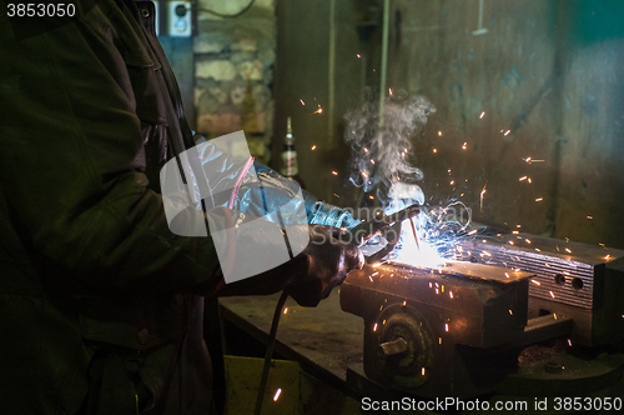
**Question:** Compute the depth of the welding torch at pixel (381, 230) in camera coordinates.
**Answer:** Approximately 1.069 m.

